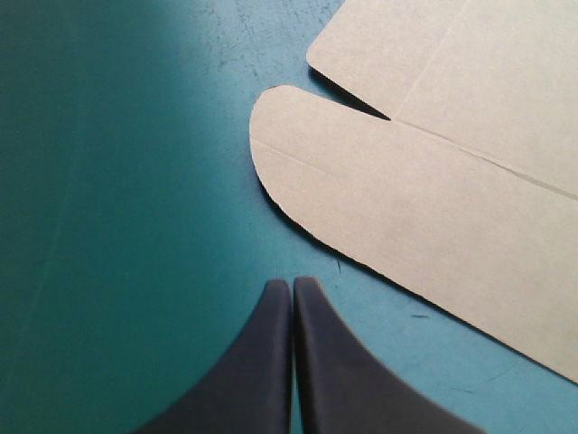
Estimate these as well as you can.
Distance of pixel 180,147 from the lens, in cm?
Maybe 33.4 centimetres.
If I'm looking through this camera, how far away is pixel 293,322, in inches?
About 3.9 inches.
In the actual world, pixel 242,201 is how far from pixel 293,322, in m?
They're about 0.206 metres apart.
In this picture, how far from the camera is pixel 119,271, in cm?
28.1 centimetres from the camera.
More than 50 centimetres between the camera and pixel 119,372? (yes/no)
No.
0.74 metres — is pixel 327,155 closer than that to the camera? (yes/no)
Yes.
